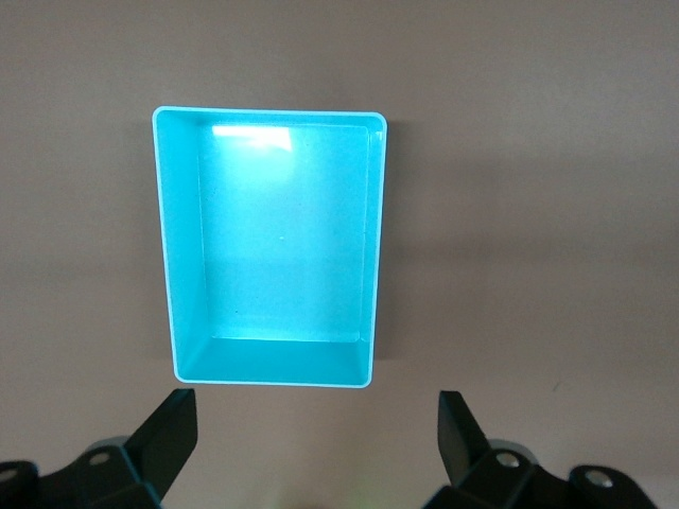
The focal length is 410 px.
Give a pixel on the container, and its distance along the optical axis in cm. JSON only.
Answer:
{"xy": [271, 249], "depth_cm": 56.4}

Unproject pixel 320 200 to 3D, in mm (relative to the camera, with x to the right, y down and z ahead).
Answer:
(-29, -77, 545)

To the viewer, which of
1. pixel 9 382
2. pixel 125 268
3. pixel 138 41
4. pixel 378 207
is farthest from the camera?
pixel 9 382

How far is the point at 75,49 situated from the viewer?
0.493 m

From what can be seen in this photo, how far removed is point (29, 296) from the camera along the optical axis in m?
0.579

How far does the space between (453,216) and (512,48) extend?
0.707 feet

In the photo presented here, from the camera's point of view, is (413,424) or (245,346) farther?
(413,424)

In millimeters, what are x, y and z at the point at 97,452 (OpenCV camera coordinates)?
(-66, 52, 109)

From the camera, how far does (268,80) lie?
505 mm

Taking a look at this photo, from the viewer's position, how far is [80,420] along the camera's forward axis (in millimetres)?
637

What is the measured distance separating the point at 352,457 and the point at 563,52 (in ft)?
2.122

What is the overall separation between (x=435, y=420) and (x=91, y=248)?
0.564 m

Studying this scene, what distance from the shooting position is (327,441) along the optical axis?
2.134ft

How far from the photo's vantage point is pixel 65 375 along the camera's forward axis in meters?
0.615

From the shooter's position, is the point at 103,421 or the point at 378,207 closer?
the point at 378,207

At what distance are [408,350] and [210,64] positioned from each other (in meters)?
0.467

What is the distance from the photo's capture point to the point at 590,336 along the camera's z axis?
0.602 meters

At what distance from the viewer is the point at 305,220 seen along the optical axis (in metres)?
0.552
